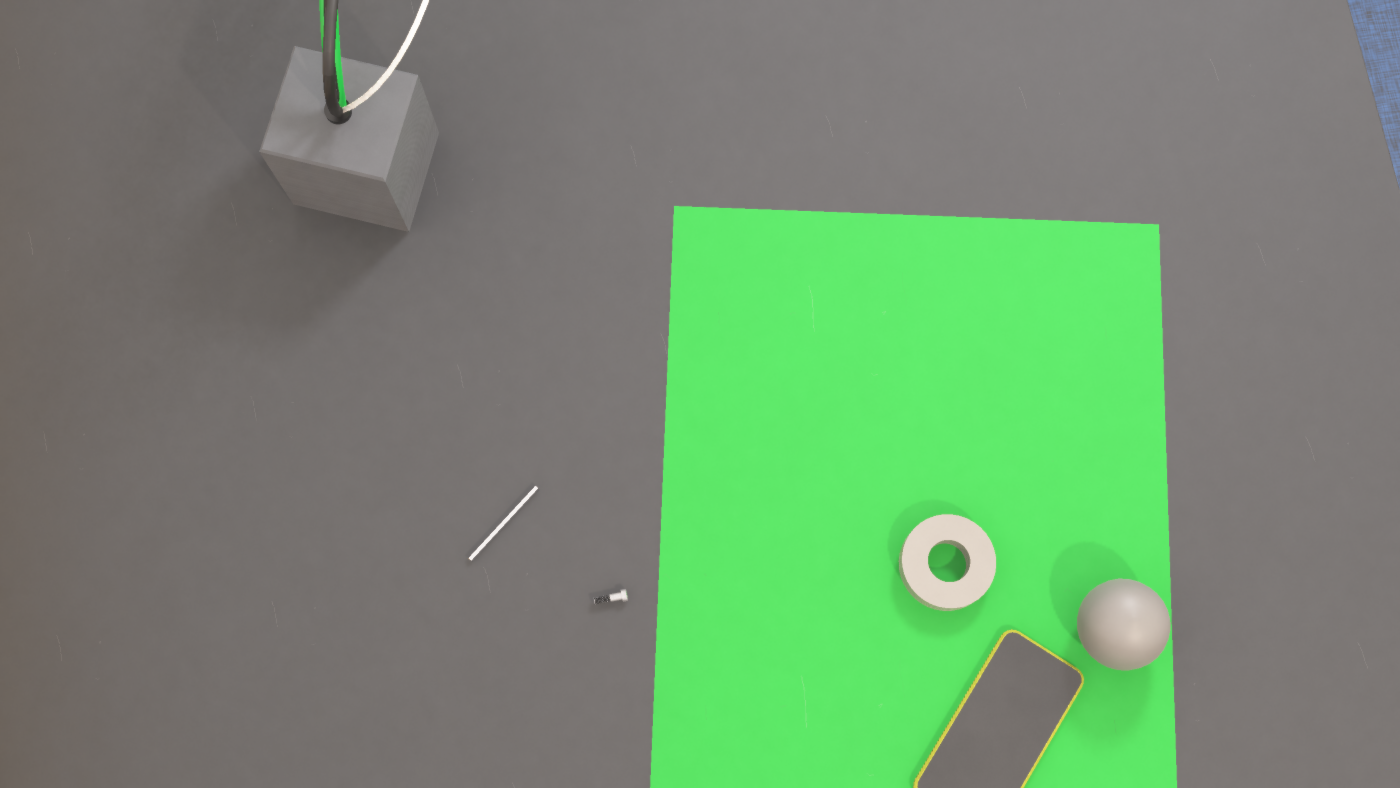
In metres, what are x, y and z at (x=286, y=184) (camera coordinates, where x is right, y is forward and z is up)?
(-0.317, 1.268, 0.161)

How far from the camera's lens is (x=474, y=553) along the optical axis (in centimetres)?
124.8

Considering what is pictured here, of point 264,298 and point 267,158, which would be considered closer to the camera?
point 267,158

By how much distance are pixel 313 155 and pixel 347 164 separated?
0.03m

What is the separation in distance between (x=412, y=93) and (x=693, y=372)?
0.30 metres

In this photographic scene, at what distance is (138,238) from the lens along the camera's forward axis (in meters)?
1.31

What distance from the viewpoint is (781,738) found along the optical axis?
122.3 cm

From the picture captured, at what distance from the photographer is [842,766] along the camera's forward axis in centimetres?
121.9

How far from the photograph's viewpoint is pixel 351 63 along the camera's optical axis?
1.22 m

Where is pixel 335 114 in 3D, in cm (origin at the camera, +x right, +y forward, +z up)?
(-25.9, 117.3, 19.8)

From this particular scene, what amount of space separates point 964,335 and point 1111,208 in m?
0.16

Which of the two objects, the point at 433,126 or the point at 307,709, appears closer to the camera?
the point at 307,709

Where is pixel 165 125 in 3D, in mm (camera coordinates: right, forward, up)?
(-430, 1330, 216)

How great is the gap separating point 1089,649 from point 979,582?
0.304 ft

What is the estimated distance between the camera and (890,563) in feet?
4.12

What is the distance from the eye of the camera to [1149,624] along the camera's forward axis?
118.2 centimetres

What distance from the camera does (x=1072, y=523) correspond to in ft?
4.15

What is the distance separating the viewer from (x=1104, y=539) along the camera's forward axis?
1261mm

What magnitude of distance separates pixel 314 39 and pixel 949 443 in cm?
60.9

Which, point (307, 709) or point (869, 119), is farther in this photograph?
point (869, 119)

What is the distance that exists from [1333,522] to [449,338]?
69.7 centimetres
